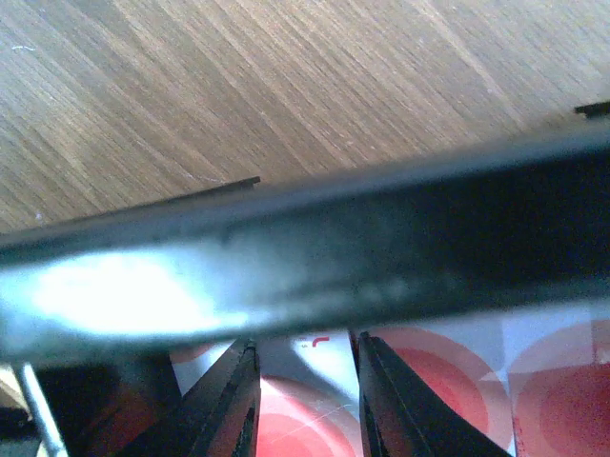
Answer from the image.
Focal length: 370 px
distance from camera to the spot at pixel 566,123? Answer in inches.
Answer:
Roughly 3.4 inches
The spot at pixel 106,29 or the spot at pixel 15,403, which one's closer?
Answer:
The spot at pixel 106,29
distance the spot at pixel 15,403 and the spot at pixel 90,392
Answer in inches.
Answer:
Roughly 3.1 inches
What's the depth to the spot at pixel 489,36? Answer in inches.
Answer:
Roughly 3.4 inches
